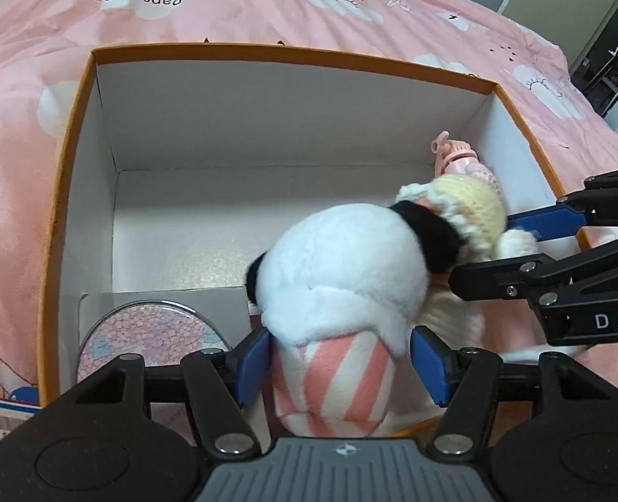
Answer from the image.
A straight line from the spot at pixel x=486, y=284 to the pink patterned lid at x=148, y=347 would be 14.6cm long.
Of the spot at pixel x=545, y=259 and the spot at pixel x=234, y=373, the more distant from the viewpoint is the spot at pixel x=545, y=259.
A string stretched from the spot at pixel x=234, y=373 to the spot at pixel x=163, y=210 would measure 18.9cm.
The depth of the pink patterned lid at x=148, y=347 is 13.6cm.
Measured from the camera, the spot at pixel x=486, y=284 is 15.2cm away.
